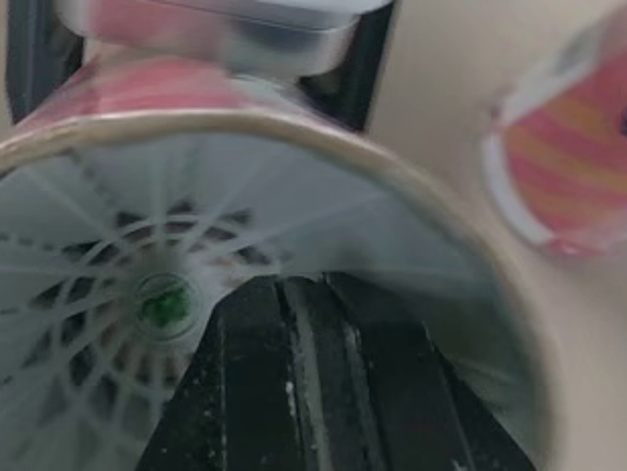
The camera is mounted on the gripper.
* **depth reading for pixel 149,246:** 12.3 centimeters
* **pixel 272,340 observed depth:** 7.3 centimeters
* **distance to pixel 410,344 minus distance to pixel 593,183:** -17.1 centimeters
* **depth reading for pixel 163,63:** 9.6 centimeters
